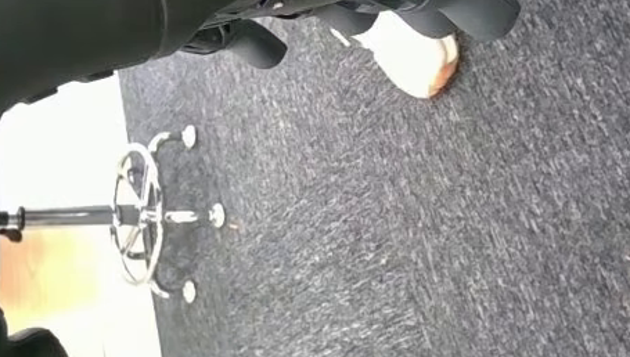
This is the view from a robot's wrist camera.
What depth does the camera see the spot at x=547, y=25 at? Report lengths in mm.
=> Maybe 651 mm.
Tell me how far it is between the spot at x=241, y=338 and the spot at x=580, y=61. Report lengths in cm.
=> I'd say 80.3 cm.
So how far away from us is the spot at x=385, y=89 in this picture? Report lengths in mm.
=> Roughly 858 mm.
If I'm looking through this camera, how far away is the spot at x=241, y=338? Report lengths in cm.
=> Estimated at 114.8 cm.
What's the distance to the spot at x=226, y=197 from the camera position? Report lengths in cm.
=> Depth: 121.3 cm.
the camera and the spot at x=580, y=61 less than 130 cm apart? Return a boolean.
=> True
